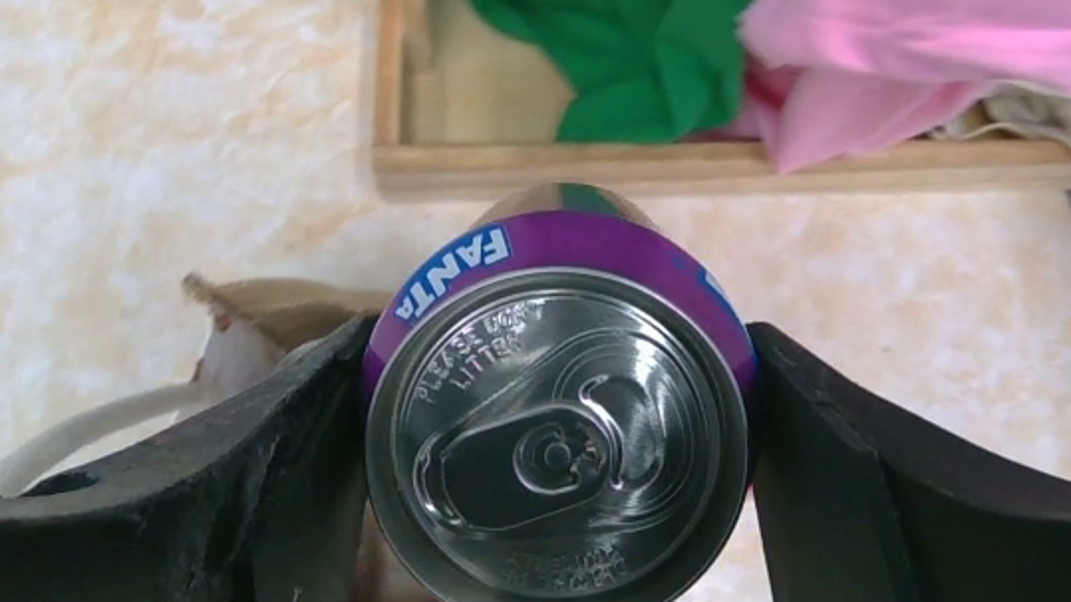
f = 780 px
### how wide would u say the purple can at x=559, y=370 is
The purple can at x=559, y=370 is roughly 6.2 centimetres across.

